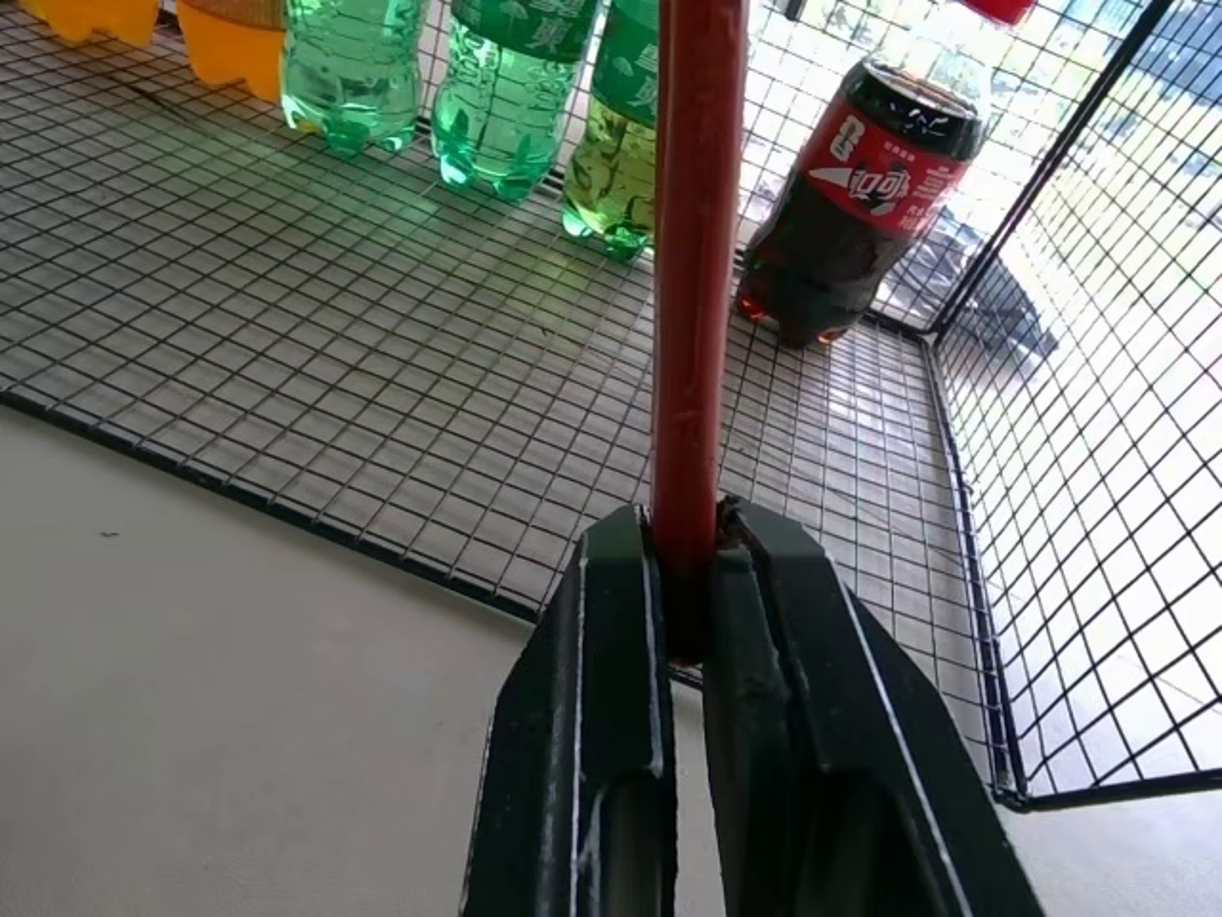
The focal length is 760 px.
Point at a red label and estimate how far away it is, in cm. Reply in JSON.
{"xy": [888, 182], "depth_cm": 28.7}
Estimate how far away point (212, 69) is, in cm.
34.2
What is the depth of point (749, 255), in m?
0.350
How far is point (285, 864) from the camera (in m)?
0.138
